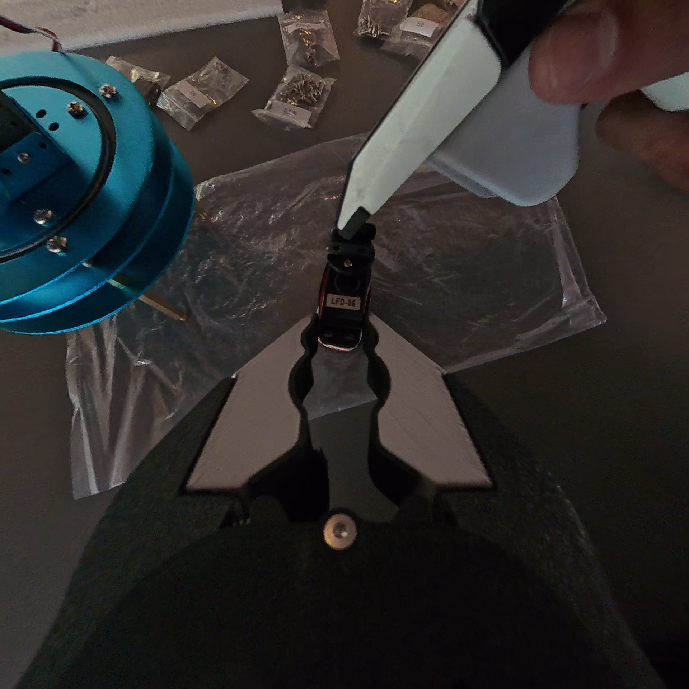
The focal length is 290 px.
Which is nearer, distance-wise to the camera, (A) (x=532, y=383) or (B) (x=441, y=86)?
(B) (x=441, y=86)

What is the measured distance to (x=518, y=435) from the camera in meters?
0.150

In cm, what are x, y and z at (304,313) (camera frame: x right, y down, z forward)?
(-2.4, -1.8, 17.2)

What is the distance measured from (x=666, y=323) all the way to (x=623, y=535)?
114 mm

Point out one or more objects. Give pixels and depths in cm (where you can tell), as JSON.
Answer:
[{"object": "dark table", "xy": [577, 429], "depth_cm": 14.9}, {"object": "clear plastic bag", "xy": [466, 268]}, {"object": "small black servo", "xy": [345, 294], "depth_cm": 12.7}]

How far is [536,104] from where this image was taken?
8.4 cm

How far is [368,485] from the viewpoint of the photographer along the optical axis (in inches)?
5.81

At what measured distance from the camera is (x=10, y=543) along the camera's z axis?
0.484 feet

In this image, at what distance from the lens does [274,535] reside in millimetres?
51

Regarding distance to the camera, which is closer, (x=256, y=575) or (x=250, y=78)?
(x=256, y=575)

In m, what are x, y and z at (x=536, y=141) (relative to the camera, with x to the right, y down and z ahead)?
(0.059, -0.063, 0.090)

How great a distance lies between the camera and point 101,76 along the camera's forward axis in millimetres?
123

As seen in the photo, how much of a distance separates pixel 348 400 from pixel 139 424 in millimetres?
116

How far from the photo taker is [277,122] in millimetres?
206

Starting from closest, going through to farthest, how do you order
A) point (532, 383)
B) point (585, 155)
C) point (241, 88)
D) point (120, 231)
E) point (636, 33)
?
1. point (636, 33)
2. point (120, 231)
3. point (532, 383)
4. point (585, 155)
5. point (241, 88)

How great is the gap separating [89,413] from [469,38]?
0.225 metres

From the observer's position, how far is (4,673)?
0.134m

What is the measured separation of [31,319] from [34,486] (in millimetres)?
97
